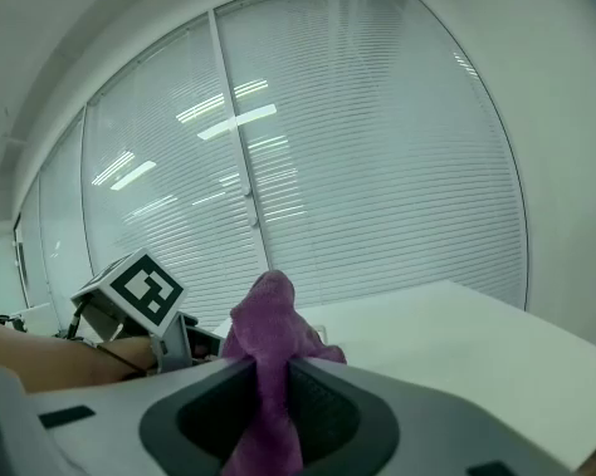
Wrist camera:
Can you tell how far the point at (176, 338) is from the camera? About 13.1cm from the camera.
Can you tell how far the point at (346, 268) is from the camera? About 62.9cm from the camera.
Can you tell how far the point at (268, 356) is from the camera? About 9.3cm from the camera.
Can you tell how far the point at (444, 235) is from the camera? About 58.7cm from the camera.
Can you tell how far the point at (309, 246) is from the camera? About 63.9cm from the camera.
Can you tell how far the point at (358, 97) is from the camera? About 60.0cm from the camera.
